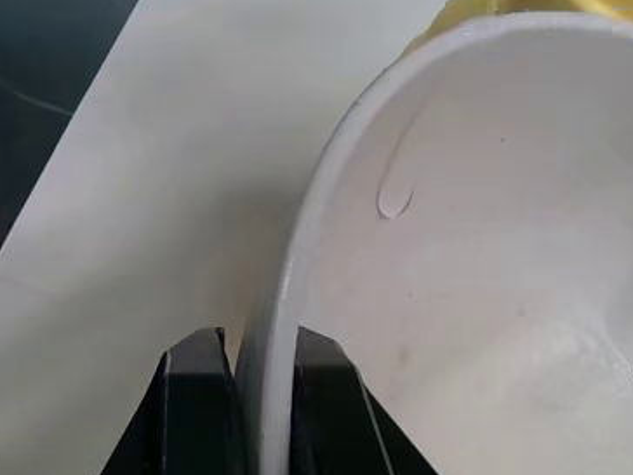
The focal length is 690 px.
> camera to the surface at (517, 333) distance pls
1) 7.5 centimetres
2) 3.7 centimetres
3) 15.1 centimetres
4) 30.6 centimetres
3)
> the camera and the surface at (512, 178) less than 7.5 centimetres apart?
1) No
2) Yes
1)
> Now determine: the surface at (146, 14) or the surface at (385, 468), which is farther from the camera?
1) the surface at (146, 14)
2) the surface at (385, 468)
1)
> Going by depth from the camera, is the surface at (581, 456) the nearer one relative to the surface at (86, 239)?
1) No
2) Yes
2)
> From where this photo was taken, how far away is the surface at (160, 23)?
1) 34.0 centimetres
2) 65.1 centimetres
1)
